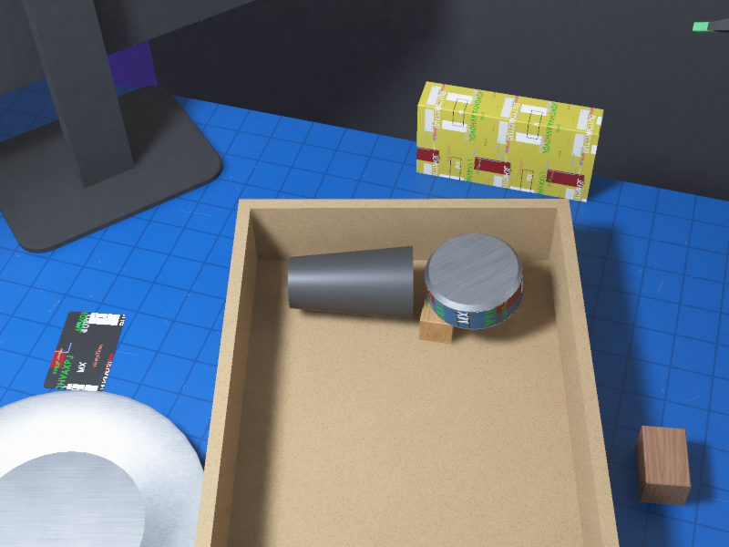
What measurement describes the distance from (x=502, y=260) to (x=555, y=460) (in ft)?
0.577

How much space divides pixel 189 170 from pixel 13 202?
17.8 centimetres

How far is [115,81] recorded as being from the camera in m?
2.231

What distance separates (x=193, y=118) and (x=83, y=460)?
43.0 centimetres

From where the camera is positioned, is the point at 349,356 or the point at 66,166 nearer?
the point at 349,356

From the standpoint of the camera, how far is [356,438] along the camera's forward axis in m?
0.915

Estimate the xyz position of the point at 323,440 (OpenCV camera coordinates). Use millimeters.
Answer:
(-34, 140, 915)

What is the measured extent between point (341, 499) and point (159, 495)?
0.478 ft

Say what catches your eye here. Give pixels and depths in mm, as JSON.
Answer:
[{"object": "block", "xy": [662, 465], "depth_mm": 860}, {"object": "can", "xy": [474, 281], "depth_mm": 936}]

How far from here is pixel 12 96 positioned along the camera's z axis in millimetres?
1216

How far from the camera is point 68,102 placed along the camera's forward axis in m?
1.025

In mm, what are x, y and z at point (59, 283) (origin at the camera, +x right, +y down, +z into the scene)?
(-289, 9, 1037)

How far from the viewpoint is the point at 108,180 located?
1.111 meters

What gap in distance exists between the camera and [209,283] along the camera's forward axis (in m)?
1.033

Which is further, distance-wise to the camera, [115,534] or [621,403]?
[621,403]

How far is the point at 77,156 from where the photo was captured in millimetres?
1073

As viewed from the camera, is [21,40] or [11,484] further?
[21,40]

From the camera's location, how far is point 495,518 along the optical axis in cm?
86.5
